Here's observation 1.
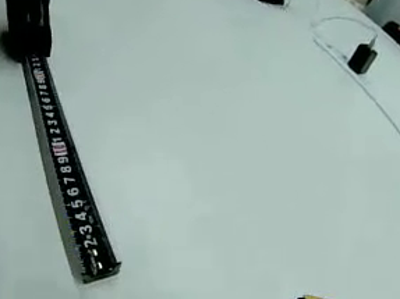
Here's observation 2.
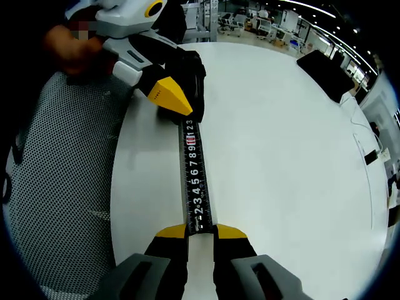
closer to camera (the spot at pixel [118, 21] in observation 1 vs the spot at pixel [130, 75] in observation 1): spot at pixel [130, 75] in observation 1
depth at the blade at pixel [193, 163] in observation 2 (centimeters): 13.0
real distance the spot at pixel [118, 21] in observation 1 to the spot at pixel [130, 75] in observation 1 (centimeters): 11.7
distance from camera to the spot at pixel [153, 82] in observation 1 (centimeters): 29.2
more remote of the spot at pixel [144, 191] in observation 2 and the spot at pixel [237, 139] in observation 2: spot at pixel [237, 139] in observation 2
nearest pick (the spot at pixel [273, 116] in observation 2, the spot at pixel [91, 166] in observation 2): spot at pixel [91, 166] in observation 2
